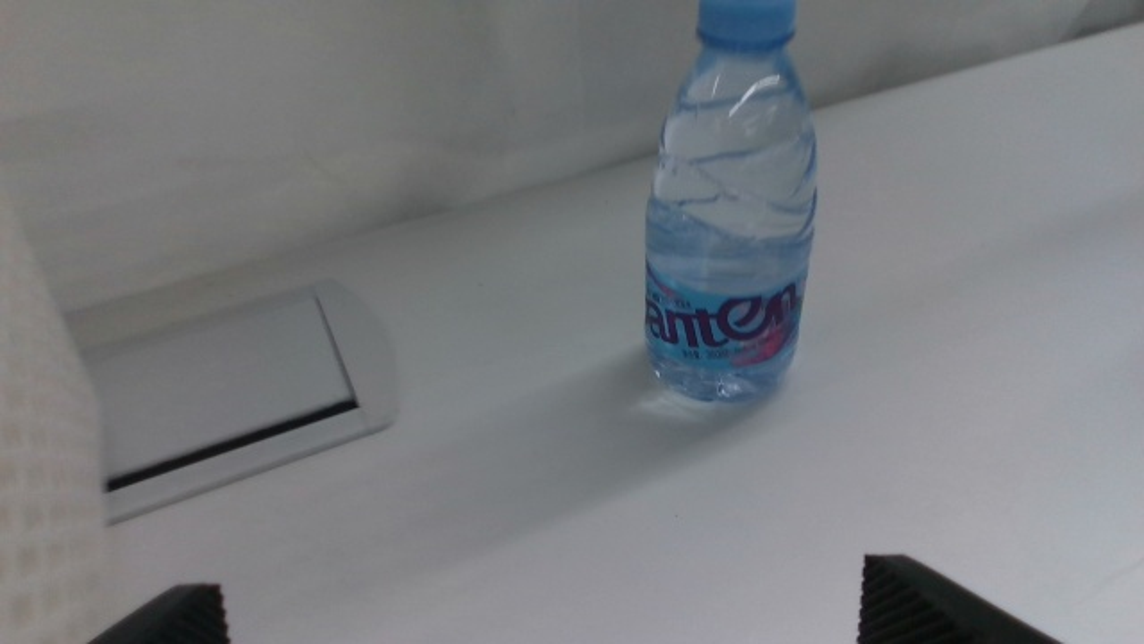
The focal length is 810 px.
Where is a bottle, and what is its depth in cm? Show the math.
Position in the image: (733, 199)
Edge pixels: (652, 193), (814, 205)
Size in the image = √((814 - 652)² + (205 - 193)²) = 162 px
Actual size ≈ 5.8 cm
Distance = focal length · actual size / size in the image = 810 · 5.8 / 162 = 29.0 cm
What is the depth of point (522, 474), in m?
0.310
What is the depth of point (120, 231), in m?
0.391
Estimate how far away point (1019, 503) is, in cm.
27.8
